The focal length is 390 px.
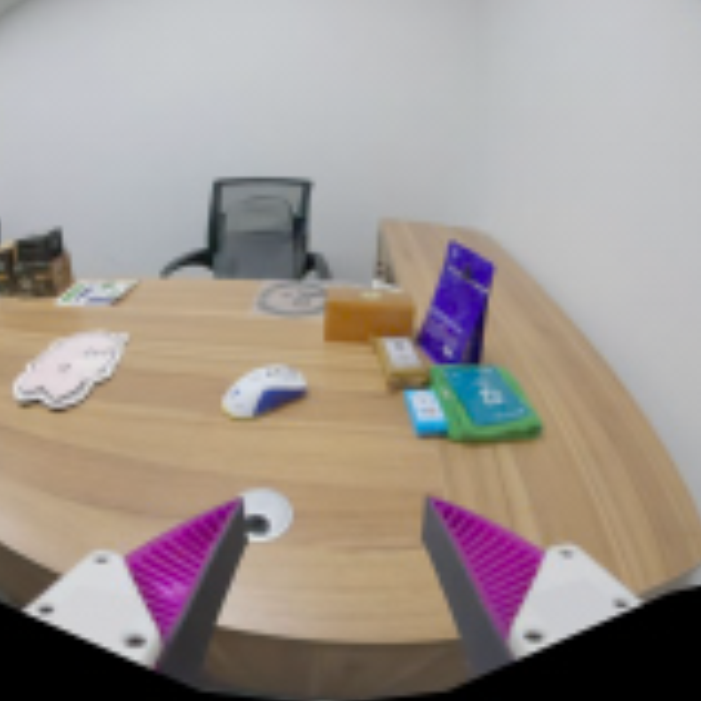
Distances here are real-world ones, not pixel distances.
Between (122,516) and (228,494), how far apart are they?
0.410 ft

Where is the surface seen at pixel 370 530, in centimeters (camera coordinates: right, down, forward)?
(2.3, 18.3, 36.8)

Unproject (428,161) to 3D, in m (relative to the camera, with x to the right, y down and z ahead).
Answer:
(0.392, -0.921, 1.720)

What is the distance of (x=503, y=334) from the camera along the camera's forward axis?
763mm

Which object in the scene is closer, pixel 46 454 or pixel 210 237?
pixel 46 454

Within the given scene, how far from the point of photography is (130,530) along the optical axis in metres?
0.324

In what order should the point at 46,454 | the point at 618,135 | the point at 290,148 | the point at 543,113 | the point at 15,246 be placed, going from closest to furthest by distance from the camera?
the point at 46,454 < the point at 618,135 < the point at 15,246 < the point at 543,113 < the point at 290,148

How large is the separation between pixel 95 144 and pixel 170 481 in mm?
2169

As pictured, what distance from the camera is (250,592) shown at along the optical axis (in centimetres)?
29.3

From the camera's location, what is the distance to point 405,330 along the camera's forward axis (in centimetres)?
67.0

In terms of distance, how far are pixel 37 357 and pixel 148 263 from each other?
1618mm

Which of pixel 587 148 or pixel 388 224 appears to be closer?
pixel 587 148

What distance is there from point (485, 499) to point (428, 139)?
1.746m

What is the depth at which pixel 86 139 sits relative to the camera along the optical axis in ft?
5.161

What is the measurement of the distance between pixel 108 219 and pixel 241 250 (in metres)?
1.148

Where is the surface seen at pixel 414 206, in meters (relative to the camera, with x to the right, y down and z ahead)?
(0.329, -0.719, 1.835)

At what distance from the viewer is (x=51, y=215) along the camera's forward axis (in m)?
1.778

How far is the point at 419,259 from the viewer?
3.700ft

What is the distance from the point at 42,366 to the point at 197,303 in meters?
0.355

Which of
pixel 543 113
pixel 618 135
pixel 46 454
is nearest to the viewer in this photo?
pixel 46 454

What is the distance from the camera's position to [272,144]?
5.511 ft

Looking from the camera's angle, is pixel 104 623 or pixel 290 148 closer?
pixel 104 623

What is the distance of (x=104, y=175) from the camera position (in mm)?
1700
